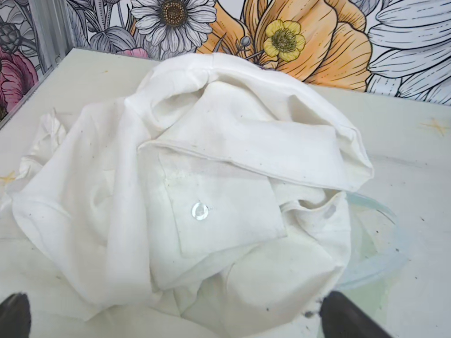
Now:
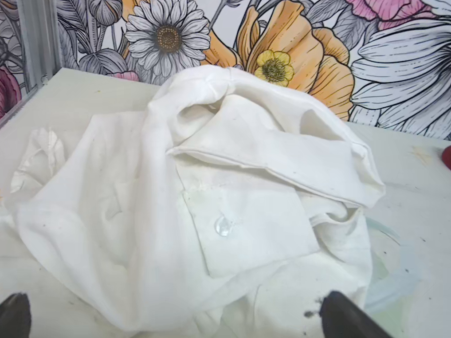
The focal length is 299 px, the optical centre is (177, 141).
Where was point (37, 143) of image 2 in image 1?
[44, 128]
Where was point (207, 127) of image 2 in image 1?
[183, 119]
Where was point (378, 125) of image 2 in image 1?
[399, 94]
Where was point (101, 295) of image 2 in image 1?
[76, 274]
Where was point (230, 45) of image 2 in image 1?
[237, 16]
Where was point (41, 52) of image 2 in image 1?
[53, 33]
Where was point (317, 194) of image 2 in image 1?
[289, 182]
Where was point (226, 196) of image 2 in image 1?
[203, 183]
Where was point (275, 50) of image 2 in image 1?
[285, 19]
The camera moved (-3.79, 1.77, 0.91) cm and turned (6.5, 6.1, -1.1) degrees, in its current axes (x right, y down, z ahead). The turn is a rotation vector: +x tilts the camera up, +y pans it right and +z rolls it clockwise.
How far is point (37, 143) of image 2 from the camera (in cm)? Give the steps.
In image 1: (44, 128)
Lens distortion: small
Corrected for the turn = (44, 128) rotated by (-6.5, -6.1, 1.1) degrees = (4, 159)
Shift in x = 4 - 37 = -33 px
Pixels from centre = 4 - 177 = -173 px
Depth = (focal length · move right - pixels from centre · move ahead) / shift = (299 · (-3.79) - (-173) · 0.91) / (-33) = (-1133.21 - (-157.43)) / (-33) = -975.78 / (-33) = 29.6 cm
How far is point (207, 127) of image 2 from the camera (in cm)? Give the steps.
In image 1: (183, 119)
Lens distortion: small
Corrected for the turn = (183, 119) rotated by (-6.5, -6.1, 1.1) degrees = (151, 153)
Shift in x = 151 - 207 = -56 px
Pixels from centre = 151 - 177 = -26 px
Depth = (focal length · move right - pixels from centre · move ahead) / shift = (299 · (-3.79) - (-26) · 0.91) / (-56) = (-1133.21 - (-23.66)) / (-56) = -1109.55 / (-56) = 19.8 cm
